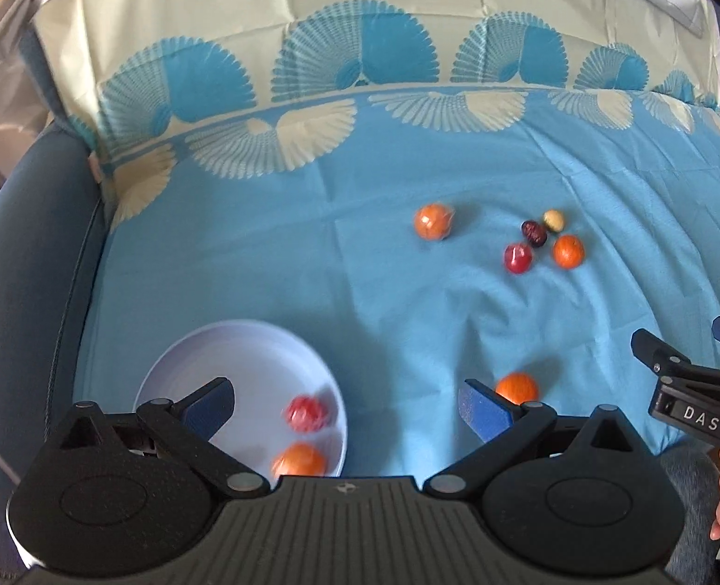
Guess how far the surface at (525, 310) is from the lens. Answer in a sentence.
Looking through the camera, the surface at (525, 310) is about 29.9 cm away.

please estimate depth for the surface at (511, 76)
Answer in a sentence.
Relative to the camera, the surface at (511, 76) sits at a depth of 49.3 cm.

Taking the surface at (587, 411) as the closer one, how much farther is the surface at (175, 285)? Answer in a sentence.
The depth gap between the surface at (587, 411) and the farther surface at (175, 285) is 10.3 cm.

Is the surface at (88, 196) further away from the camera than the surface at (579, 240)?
yep

